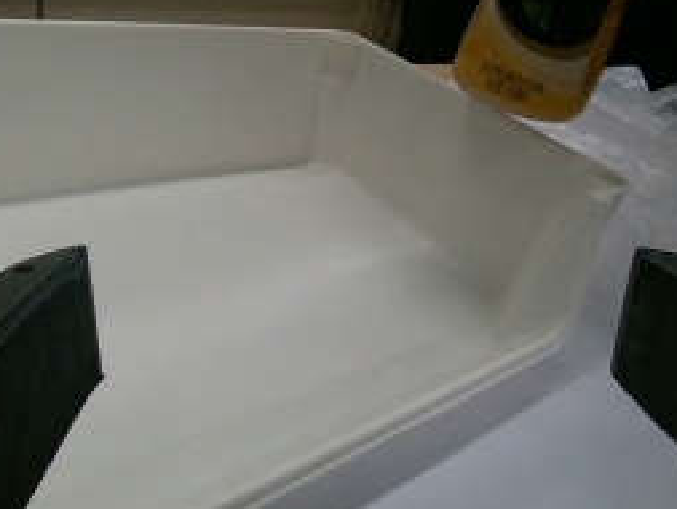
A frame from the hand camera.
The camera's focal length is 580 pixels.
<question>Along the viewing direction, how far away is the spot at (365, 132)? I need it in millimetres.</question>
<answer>about 349 mm</answer>
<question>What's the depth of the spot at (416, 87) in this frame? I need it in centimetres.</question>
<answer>about 31.8 cm</answer>
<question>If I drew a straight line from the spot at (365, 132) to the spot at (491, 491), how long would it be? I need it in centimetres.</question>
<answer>about 21.5 cm</answer>
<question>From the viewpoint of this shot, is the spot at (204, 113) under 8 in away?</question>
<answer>no</answer>
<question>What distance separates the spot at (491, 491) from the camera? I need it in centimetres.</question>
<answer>about 20.5 cm</answer>
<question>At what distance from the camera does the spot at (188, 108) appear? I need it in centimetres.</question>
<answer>about 30.2 cm</answer>
